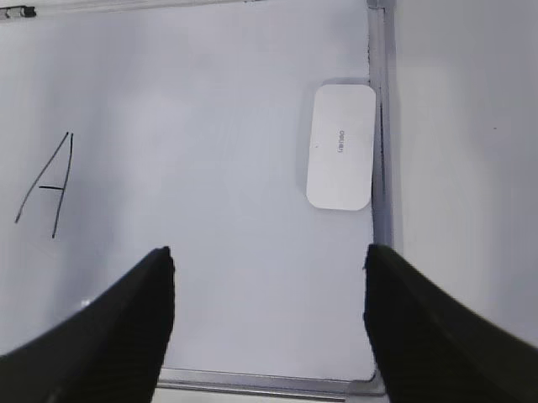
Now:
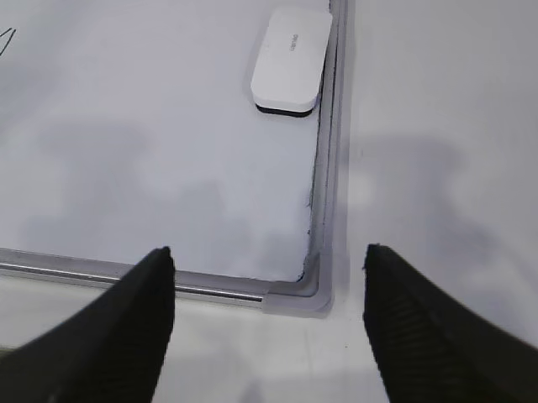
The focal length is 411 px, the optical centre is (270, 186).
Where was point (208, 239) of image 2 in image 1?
[292, 343]
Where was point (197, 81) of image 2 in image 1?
[253, 176]
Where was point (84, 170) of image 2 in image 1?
[179, 284]
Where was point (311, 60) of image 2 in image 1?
[360, 161]
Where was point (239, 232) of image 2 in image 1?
[317, 335]
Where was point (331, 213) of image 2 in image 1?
hidden
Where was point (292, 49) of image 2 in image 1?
[340, 150]
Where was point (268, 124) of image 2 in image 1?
[326, 220]
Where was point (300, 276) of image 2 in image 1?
[373, 375]
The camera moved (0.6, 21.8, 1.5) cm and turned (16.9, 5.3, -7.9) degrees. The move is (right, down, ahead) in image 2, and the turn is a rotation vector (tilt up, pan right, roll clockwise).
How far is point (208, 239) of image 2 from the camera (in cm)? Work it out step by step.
Same point in image 1: (292, 343)
Lens distortion: small
Without the rotation = (292, 343) rotated by (-16.9, -5.3, 7.9) degrees = (219, 504)
Shift in y = 504 - 239 = 265 px
Pixels from centre = 504 - 186 = 318 px
Depth = (focal length * move down - pixels from centre * move ahead) / shift = (411 * 21.8 - 318 * 1.5) / 265 = (8959.8 - 477) / 265 = 8482.8 / 265 = 32.0 cm
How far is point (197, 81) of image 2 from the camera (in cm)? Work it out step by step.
Same point in image 1: (253, 176)
Lens distortion: small
Without the rotation = (253, 176) rotated by (-16.9, -5.3, 7.9) degrees = (206, 295)
Shift in y = 295 - 81 = 214 px
Pixels from centre = 295 - 186 = 109 px
Depth = (focal length * move down - pixels from centre * move ahead) / shift = (411 * 21.8 - 109 * 1.5) / 214 = (8959.8 - 163.5) / 214 = 8796.3 / 214 = 41.1 cm
